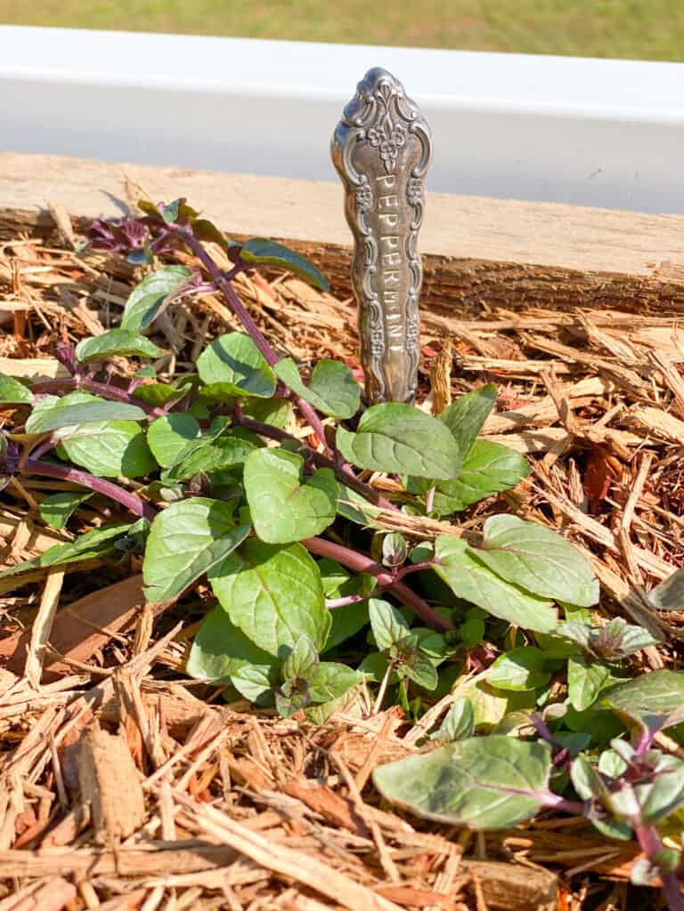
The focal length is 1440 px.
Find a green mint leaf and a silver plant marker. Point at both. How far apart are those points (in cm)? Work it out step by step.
Green mint leaf: pixel (471, 782), depth ≈ 29.4 cm
Silver plant marker: pixel (386, 228), depth ≈ 34.9 cm
Offset across the image ≈ 12.3 cm
Depth offset = 34.9 − 29.4 = 5.5 cm
Total distance = √(offset across the image² + depth offset²) = √(12.3² + 5.5²) = 13.5 cm
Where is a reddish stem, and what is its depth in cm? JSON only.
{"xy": [250, 326], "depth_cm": 37.3}
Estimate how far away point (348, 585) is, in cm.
35.2
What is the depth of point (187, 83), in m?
0.453
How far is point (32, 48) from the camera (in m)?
0.481
